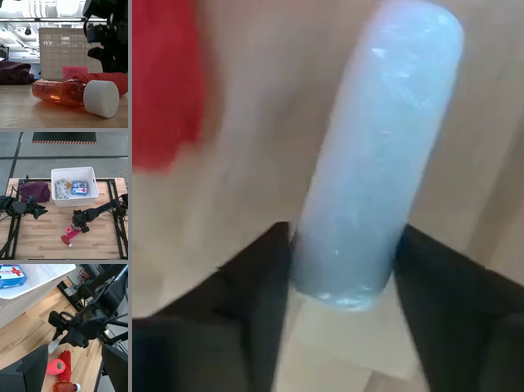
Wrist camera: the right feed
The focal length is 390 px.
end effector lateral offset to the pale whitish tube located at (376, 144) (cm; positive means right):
0.4
